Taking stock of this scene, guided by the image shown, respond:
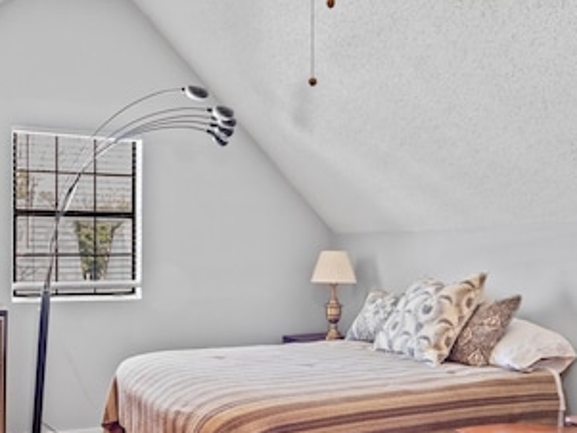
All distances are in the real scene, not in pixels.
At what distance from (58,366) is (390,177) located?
8.23 feet

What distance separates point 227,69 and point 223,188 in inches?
34.3

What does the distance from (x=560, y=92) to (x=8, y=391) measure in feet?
11.4

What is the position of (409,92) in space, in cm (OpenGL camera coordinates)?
(60, 62, -333)

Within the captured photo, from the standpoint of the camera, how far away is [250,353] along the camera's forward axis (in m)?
3.45

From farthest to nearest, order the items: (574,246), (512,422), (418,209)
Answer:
(418,209)
(574,246)
(512,422)

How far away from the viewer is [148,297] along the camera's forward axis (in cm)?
423

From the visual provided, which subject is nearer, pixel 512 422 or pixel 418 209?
pixel 512 422

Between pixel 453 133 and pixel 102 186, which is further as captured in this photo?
pixel 102 186

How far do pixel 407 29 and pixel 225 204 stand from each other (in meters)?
2.02

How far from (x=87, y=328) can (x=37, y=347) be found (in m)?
0.39

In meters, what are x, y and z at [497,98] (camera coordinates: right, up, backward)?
(0.94, 0.53, -3.04)

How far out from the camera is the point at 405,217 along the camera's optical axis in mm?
4248

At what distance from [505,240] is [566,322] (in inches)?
23.3

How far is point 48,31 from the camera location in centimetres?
404

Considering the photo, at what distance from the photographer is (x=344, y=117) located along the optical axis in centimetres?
380

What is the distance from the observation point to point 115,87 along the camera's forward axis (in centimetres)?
426

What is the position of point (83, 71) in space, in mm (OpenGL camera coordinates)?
(-1425, 993, -4149)

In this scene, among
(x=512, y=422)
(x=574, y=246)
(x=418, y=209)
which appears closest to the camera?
(x=512, y=422)

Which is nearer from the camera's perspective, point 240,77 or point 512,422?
point 512,422

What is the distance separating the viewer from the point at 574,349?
3231 mm

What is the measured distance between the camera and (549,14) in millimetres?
2577

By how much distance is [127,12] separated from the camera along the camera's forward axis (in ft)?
14.3
